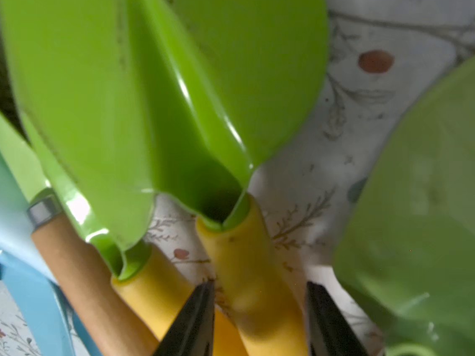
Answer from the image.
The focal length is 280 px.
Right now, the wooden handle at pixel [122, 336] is 0.052 meters from the gripper tips.
